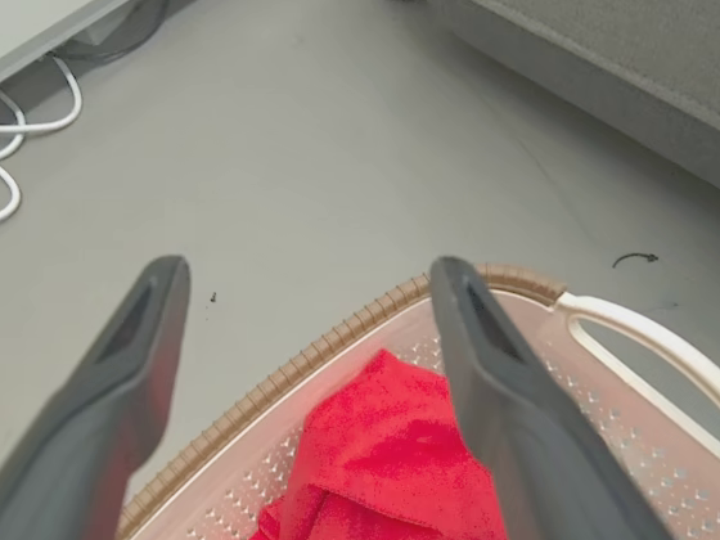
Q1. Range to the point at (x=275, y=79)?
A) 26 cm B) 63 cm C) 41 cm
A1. B

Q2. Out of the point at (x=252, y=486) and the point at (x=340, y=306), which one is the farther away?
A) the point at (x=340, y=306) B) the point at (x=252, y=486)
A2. A

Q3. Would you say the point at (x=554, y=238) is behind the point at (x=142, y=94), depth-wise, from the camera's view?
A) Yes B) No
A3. B

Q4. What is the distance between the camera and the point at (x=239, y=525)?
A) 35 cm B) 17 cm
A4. A

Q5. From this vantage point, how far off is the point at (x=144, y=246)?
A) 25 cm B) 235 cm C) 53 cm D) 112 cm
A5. C

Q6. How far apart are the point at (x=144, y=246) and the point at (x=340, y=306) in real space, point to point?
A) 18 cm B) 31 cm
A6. A

